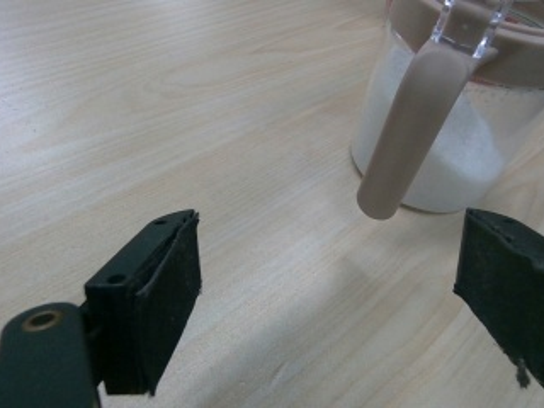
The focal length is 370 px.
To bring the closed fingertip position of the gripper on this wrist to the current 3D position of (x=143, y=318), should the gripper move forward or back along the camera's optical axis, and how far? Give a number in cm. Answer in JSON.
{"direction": "back", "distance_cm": 4.4}

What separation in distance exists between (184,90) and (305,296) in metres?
0.154

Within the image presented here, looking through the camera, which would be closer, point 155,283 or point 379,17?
point 155,283

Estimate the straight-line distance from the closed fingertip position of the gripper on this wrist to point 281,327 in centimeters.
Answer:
5.3

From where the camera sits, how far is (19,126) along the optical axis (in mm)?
204

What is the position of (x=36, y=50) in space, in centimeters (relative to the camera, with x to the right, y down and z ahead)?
(-15.3, -10.0, 25.2)

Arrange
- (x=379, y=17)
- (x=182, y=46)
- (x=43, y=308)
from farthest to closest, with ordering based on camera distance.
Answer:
(x=379, y=17), (x=182, y=46), (x=43, y=308)

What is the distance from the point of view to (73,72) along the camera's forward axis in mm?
240

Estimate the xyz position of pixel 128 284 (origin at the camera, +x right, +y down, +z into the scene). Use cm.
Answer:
(-2.5, 1.4, 6.6)

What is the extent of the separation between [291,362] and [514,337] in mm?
80

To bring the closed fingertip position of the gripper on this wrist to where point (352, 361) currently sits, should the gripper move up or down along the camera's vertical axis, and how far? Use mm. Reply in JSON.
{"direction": "down", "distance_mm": 51}

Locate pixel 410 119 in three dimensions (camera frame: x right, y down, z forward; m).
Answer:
(0.046, -0.028, 0.118)

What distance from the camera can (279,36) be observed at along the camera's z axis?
0.966 feet

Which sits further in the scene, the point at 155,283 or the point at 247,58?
the point at 247,58

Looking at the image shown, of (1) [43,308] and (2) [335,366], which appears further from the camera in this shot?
(2) [335,366]

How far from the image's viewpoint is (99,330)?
0.067 metres

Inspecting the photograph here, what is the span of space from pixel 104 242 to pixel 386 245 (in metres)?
0.126

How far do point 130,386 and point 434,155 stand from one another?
141 mm

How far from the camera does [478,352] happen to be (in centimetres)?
14.0

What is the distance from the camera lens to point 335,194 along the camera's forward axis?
0.621 ft

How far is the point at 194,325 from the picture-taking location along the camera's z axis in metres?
0.142

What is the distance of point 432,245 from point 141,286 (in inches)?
5.69

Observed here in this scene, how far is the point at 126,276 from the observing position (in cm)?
6.8

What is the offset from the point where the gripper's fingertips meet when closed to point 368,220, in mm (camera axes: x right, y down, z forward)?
(29, 0, 68)

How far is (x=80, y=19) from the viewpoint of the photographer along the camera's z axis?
28.4 cm

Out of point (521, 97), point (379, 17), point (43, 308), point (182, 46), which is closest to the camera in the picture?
point (43, 308)

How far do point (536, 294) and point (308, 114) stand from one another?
0.598 ft
